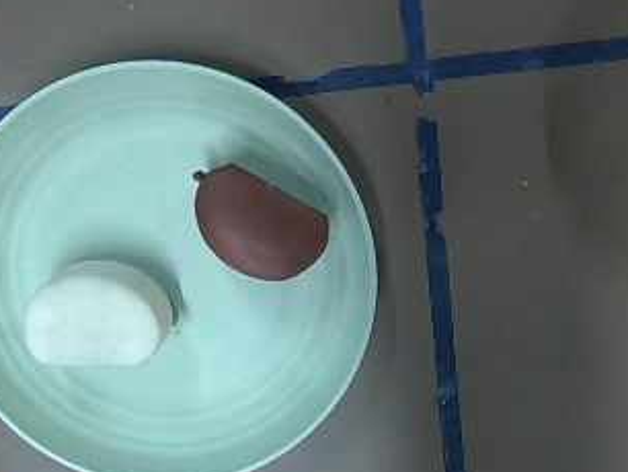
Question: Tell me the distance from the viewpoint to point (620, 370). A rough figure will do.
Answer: 47 cm.

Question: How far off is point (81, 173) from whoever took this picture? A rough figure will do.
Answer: 45 cm.

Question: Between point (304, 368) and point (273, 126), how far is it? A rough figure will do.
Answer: 12 cm.

